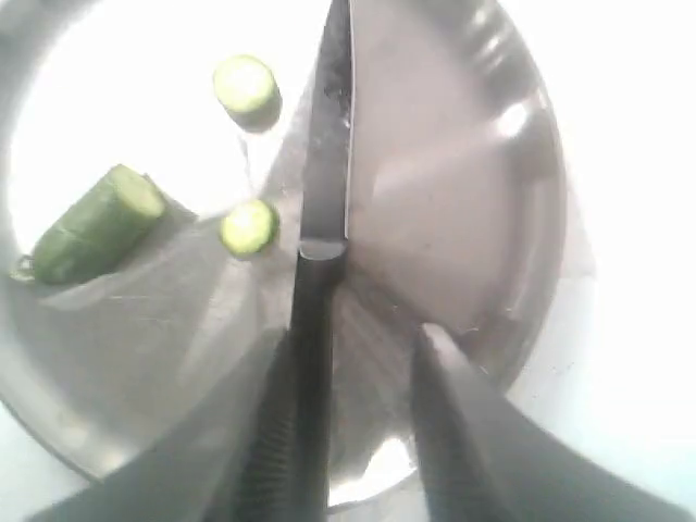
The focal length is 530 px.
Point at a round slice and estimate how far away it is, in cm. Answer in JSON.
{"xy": [245, 84], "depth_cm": 21.9}
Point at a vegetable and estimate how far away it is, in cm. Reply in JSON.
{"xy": [100, 228], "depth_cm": 21.5}
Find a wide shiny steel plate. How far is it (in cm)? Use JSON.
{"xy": [110, 358], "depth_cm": 22.9}
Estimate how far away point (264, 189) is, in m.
0.231
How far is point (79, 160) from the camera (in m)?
0.235
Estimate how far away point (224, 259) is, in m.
0.230
